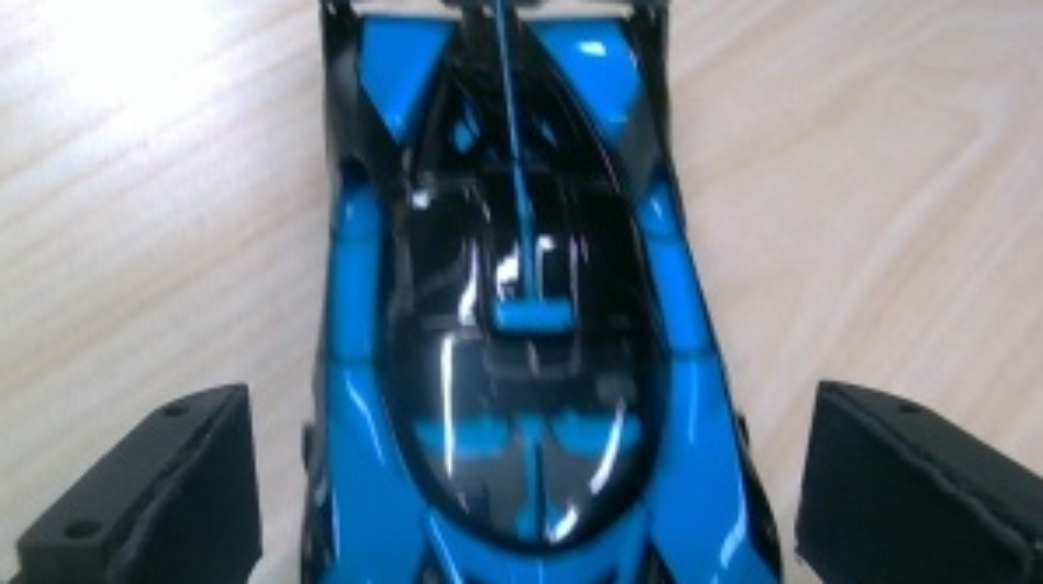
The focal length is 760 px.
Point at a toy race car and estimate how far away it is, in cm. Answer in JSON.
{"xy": [540, 547], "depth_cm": 10.4}
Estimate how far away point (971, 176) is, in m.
0.175
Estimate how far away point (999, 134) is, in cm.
18.2
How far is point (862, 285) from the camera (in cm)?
15.8
